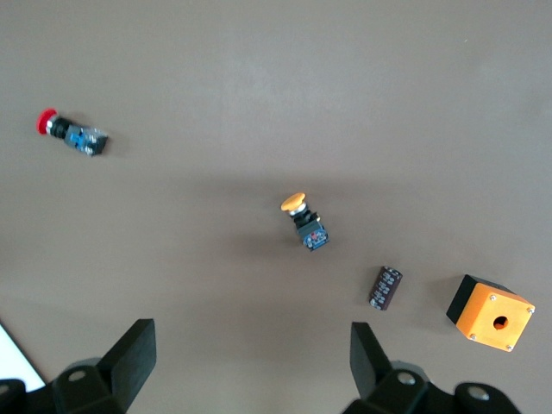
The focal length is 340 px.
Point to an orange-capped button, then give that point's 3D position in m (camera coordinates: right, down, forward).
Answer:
(304, 220), at (0.038, 0.017, 0.476)

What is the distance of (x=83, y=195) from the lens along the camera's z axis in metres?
0.492

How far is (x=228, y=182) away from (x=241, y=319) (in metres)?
0.223

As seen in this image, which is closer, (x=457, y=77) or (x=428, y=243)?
(x=457, y=77)

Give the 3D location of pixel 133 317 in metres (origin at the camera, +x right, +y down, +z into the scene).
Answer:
(-0.234, 0.177, 0.537)

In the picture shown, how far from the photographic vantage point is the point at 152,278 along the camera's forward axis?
0.522 m

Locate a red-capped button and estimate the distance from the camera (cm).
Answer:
(69, 132), 43.8 cm

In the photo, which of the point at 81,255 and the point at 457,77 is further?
the point at 81,255

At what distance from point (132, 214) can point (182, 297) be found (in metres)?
0.151

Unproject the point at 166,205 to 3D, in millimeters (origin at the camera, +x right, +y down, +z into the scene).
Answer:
(-165, -4, 496)

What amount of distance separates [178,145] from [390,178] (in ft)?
1.014

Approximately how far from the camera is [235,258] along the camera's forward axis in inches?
20.25

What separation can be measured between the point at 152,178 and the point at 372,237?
1.113 feet

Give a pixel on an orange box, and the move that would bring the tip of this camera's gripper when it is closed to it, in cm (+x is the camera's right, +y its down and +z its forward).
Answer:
(490, 312), offset (31.2, 8.8, 30.5)

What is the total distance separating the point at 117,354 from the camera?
119 mm

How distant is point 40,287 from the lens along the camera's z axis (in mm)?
525

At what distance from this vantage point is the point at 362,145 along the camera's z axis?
1.562 ft

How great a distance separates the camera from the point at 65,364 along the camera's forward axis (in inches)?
21.88

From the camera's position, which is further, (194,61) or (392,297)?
(392,297)

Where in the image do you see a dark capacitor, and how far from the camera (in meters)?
(385, 286), 0.500 meters

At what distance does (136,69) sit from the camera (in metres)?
0.454
